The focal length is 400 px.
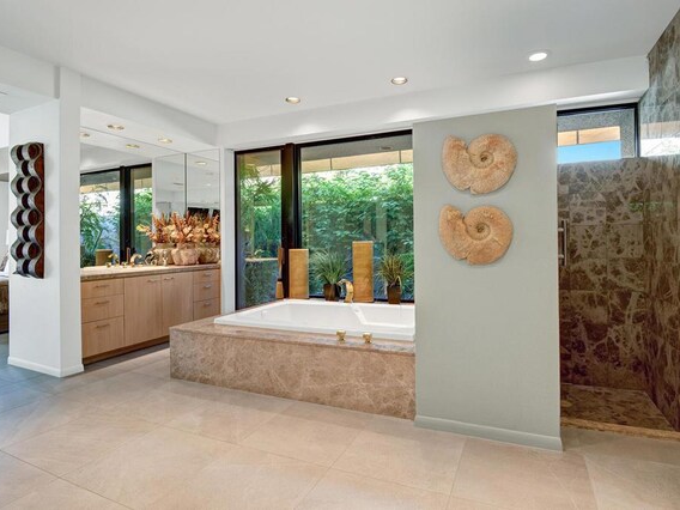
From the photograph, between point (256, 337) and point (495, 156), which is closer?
point (495, 156)

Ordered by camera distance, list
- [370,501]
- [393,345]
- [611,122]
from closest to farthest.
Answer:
1. [370,501]
2. [393,345]
3. [611,122]

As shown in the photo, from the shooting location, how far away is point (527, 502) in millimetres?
1629

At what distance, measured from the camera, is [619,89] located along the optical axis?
3.13 m

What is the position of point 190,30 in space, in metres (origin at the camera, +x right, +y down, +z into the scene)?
(-1.01, -1.52, 2.78)

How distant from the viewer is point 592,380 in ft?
11.0

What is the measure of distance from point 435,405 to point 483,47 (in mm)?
2569

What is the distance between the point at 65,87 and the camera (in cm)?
337

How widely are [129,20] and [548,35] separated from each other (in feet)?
9.29

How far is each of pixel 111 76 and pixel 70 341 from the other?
7.45ft

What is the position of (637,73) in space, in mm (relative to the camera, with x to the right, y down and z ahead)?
(2340, -1426, 3084)

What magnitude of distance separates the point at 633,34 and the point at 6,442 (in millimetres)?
4671

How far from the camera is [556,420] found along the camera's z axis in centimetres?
204

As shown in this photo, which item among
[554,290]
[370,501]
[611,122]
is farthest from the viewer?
[611,122]

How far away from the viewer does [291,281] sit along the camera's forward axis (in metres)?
4.64

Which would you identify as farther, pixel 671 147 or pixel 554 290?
pixel 671 147

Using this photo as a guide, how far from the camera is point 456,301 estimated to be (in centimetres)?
224

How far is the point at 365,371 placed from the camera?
2.54m

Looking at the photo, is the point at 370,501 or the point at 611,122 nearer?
the point at 370,501

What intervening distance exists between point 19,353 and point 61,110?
215 centimetres

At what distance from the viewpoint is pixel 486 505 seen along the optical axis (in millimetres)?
1617

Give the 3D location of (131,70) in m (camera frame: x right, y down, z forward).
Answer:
(-1.72, -1.53, 3.41)

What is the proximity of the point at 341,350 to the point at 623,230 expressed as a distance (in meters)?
2.53
